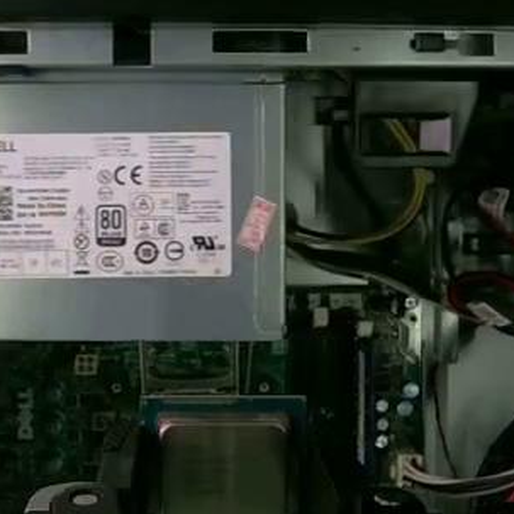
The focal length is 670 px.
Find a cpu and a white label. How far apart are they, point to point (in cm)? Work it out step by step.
Cpu: pixel (223, 484), depth ~ 14.8 cm
White label: pixel (87, 207), depth ~ 19.8 cm
Offset in the image plane ~ 7.0 cm
Depth offset = 19.8 - 14.8 = 5.0 cm
Distance = sqrt(offset in the image plane**2 + depth offset**2) = sqrt(7.0**2 + 5.0**2) = 8.6 cm
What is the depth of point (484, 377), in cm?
35.4
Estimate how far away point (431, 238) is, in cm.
35.1
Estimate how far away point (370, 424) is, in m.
0.318
